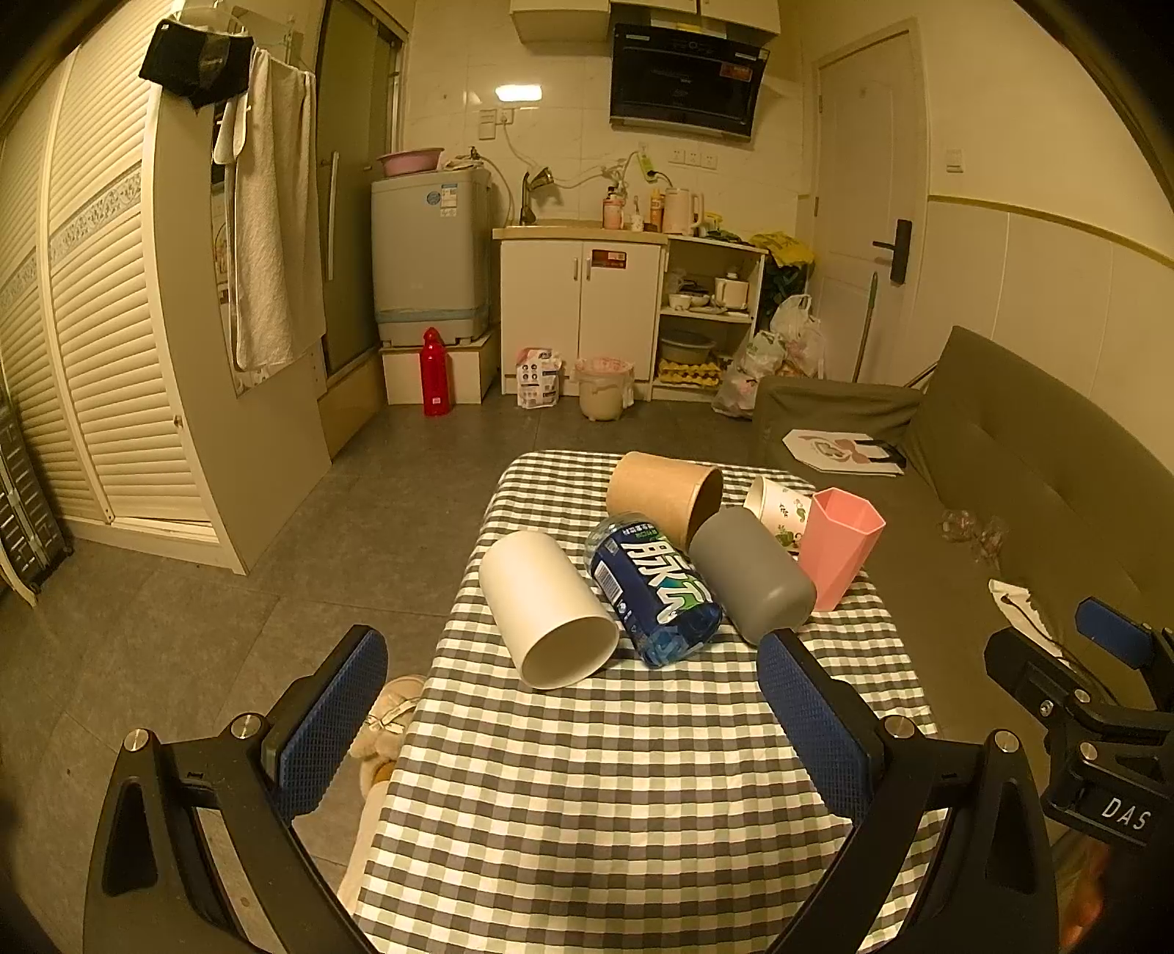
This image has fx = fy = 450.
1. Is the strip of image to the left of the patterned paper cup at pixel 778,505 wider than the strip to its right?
yes
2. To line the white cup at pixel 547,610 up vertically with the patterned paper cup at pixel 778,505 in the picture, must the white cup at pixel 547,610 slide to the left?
no
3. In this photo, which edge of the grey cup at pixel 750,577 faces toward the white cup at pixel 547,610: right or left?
left
